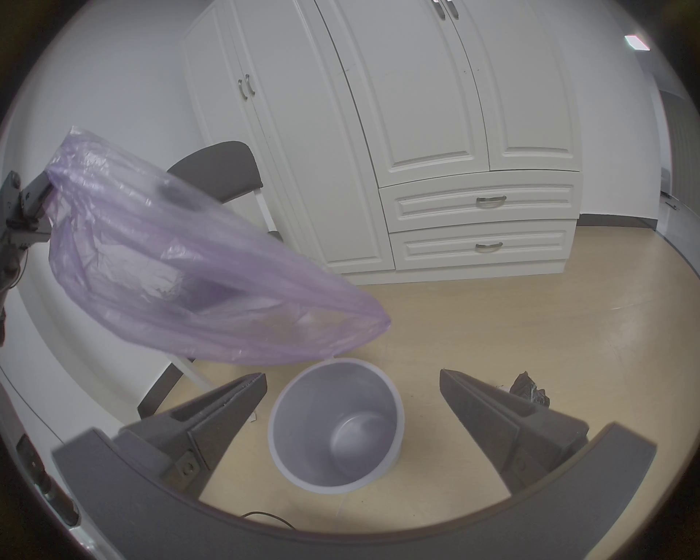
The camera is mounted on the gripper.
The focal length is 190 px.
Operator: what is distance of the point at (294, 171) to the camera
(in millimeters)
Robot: 706 mm.
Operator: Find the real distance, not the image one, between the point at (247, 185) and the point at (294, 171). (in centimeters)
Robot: About 23.8 cm.
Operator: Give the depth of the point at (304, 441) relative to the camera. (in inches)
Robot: It's 12.3 in away.
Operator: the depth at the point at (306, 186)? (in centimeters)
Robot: 73.1 cm, roughly.
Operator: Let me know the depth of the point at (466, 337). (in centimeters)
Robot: Estimated at 54.5 cm.
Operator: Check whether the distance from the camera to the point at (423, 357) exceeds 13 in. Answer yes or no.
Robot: yes
